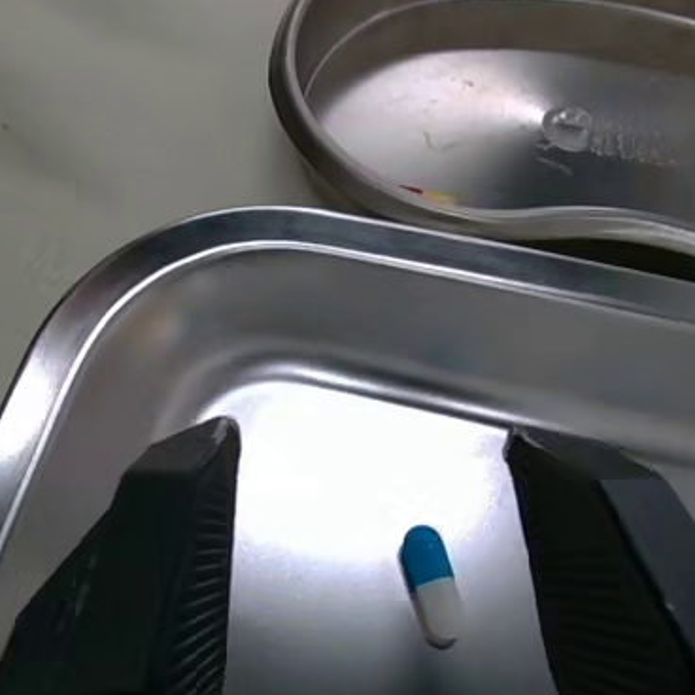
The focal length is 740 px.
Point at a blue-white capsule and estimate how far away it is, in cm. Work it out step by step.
Position in the image: (423, 554)
Endpoints: (413, 527), (451, 642)
Span in pixels = √((451 - 413)² + (642 - 527)²) = 121 px
Actual span ≈ 2.1 cm
Depth = focal length · actual span / span in pixels = 740 · 2.1 / 121 = 12.8 cm
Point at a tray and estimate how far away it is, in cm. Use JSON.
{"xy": [374, 397], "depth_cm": 15.2}
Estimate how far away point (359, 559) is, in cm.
13.7
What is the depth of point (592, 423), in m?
0.149
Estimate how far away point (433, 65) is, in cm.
20.8
